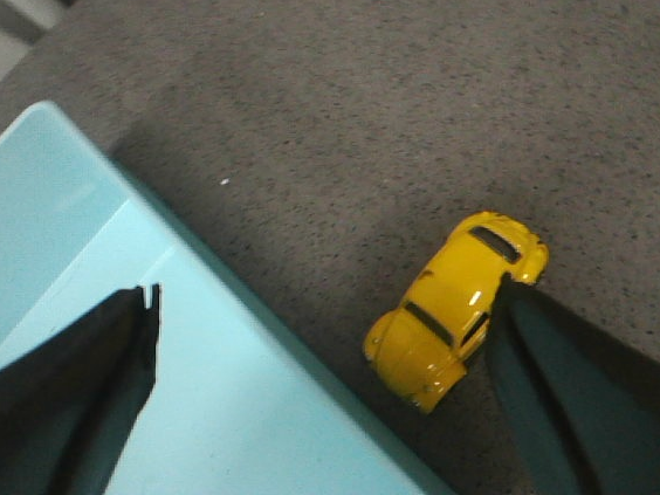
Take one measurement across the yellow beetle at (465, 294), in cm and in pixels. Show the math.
Actual size ≈ 10.3 cm
Edge pixels: (388, 386), (523, 226)
Apparent size = √((523 − 388)² + (386 − 226)²) = 209 px
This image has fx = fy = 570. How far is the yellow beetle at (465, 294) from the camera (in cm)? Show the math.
Distance = focal length × actual size / apparent size = 570 × 10.3 / 209 = 28.1 cm
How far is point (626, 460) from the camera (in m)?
0.07
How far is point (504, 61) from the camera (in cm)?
35.2
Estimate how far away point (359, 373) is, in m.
0.31
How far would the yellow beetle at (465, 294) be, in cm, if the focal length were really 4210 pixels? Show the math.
Distance = focal length × actual size / apparent size = 4210 × 10.3 / 209 = 207.5 cm
